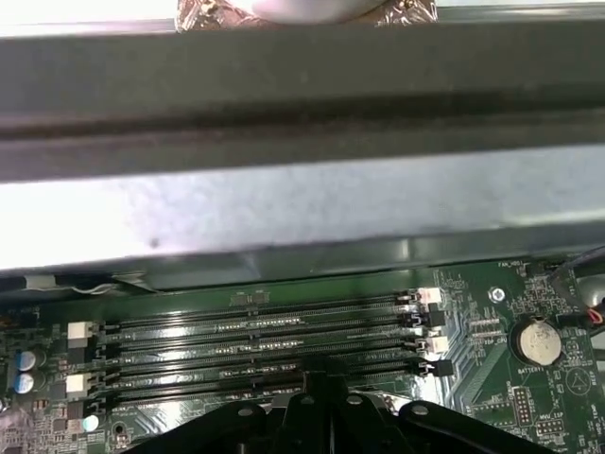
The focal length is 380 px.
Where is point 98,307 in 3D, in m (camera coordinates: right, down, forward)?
(-0.093, 0.035, 0.170)

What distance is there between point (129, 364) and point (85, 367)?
0.73 inches

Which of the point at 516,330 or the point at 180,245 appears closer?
the point at 180,245

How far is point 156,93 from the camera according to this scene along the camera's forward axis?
0.029 meters

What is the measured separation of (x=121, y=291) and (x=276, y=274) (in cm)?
7.2

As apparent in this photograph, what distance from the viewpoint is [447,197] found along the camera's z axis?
31mm

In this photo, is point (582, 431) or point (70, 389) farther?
point (582, 431)

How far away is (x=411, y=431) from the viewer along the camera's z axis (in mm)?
82

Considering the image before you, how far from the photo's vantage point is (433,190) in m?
0.031

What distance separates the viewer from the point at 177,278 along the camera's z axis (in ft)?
0.524

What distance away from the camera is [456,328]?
0.588 ft

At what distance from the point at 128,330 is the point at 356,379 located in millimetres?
106

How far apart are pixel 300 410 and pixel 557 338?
15.0cm

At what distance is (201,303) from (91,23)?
7.27 inches

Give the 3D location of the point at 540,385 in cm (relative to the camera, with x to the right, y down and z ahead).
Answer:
(11.4, 7.3, 17.6)

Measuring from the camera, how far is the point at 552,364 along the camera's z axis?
0.583 ft

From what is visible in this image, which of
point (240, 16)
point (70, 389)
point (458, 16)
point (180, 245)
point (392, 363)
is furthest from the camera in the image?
point (458, 16)

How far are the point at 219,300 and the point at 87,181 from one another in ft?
0.496

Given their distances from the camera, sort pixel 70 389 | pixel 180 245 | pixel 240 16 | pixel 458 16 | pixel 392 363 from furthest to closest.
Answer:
pixel 458 16 > pixel 240 16 > pixel 392 363 > pixel 70 389 > pixel 180 245

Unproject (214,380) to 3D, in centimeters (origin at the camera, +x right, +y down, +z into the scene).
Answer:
(-3.9, 6.6, 16.7)

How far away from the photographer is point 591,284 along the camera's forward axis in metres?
0.204

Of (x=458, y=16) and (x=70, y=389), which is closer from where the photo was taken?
(x=70, y=389)

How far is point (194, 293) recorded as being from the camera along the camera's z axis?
0.174m
